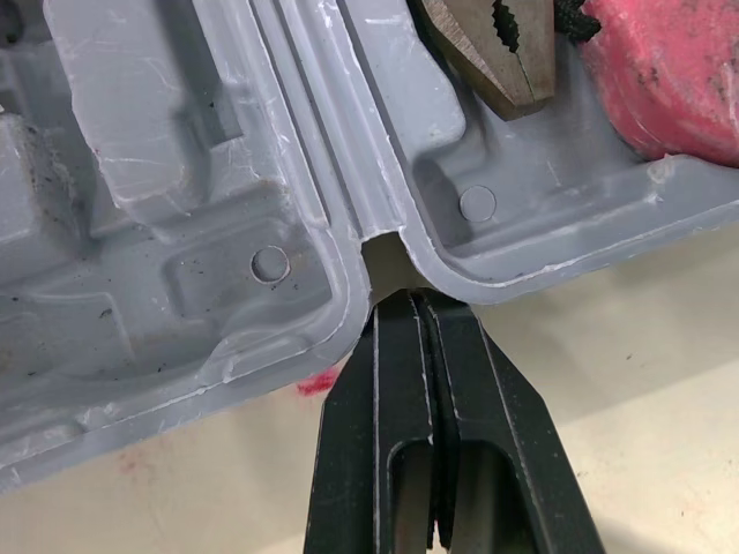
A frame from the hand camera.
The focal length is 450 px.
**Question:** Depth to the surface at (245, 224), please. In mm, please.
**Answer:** 94

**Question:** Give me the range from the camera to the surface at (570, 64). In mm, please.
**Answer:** 96

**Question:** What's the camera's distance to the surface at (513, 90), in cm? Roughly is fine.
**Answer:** 9

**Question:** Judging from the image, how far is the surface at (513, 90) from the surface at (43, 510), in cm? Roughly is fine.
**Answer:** 13

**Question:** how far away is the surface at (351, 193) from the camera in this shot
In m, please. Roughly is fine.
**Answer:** 0.08

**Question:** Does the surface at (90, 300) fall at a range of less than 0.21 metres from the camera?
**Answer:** Yes

